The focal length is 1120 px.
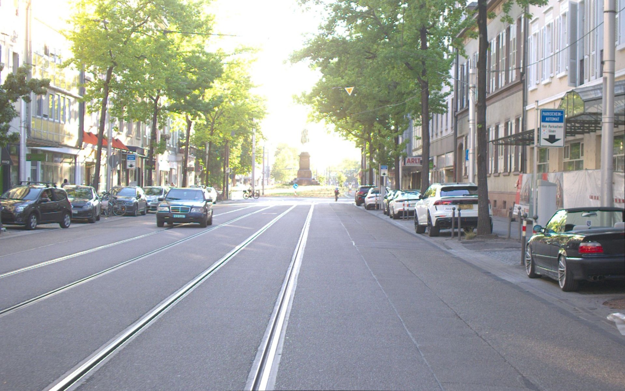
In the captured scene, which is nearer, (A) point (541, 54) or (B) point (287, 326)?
(B) point (287, 326)

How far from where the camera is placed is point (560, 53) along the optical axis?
1741 inches

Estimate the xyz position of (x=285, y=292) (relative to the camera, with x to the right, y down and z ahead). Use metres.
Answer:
(-0.35, 1.40, 15.58)

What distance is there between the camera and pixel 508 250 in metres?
27.3

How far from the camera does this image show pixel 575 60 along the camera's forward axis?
136 ft

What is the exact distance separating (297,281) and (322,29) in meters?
36.0

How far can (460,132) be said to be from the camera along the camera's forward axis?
2977 inches

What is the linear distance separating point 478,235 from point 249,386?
24.7m

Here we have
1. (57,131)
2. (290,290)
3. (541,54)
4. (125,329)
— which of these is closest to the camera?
(125,329)

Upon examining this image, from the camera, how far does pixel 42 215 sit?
120 feet

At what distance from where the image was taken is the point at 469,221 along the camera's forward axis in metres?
31.6

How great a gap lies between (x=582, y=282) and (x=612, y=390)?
8534 millimetres

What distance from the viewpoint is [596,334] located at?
12.0 m

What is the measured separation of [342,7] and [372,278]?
108ft

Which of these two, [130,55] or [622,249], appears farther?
[130,55]

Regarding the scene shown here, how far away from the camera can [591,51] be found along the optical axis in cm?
3866

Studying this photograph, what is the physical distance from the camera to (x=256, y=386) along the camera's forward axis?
8.37m

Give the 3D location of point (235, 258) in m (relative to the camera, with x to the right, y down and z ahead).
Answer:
(-1.49, 1.33, 22.19)

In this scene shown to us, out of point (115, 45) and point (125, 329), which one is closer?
point (125, 329)

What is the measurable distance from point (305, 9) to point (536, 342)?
40.0 metres

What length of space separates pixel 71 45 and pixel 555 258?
46006 millimetres

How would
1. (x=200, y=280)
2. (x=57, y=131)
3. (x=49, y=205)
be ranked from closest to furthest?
(x=200, y=280) → (x=49, y=205) → (x=57, y=131)

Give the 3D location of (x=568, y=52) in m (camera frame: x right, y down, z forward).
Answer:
(9.66, -5.14, 41.67)
